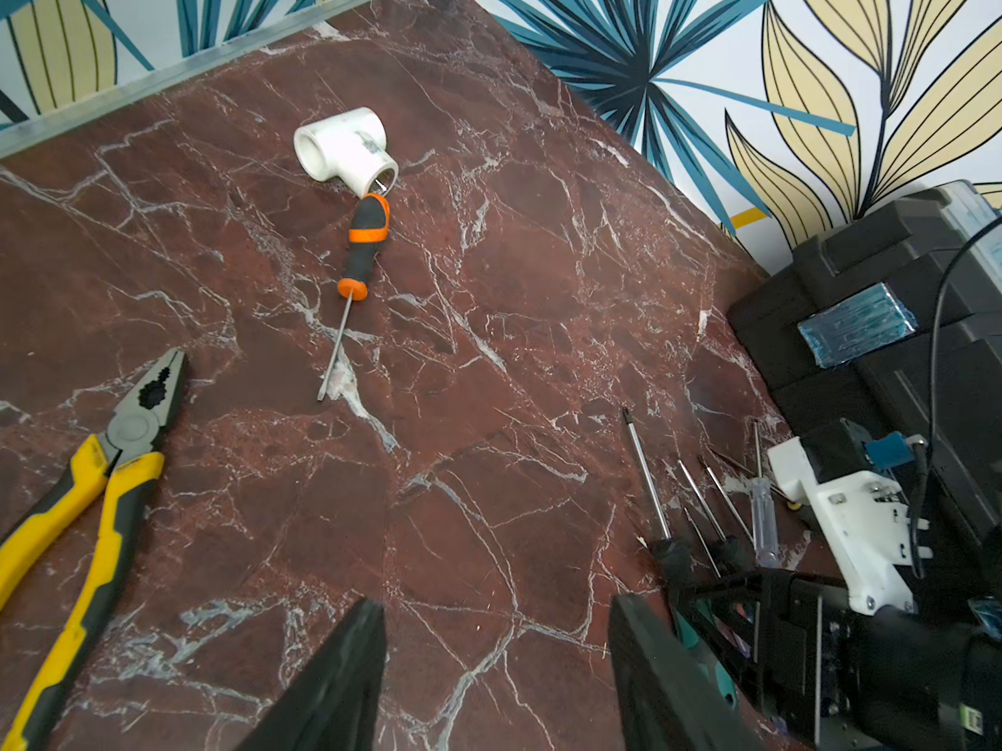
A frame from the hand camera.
Using the wrist camera's axes, express the position of the orange screwdriver at pixel (370, 220) relative to the white T-shaped fitting at pixel (337, 144) as left/right, up/down and forward/back distances.
A) 24 millimeters right / 52 millimeters down / 1 millimeter back
B) 24 millimeters left / 52 millimeters down / 1 millimeter back
C) 24 millimeters left / 52 millimeters up / 1 millimeter back
D) 24 millimeters right / 52 millimeters up / 1 millimeter back
A
For grasp planning: is the width of the white T-shaped fitting at pixel (337, 144) more than 32 millimeters?
A) No
B) Yes
B
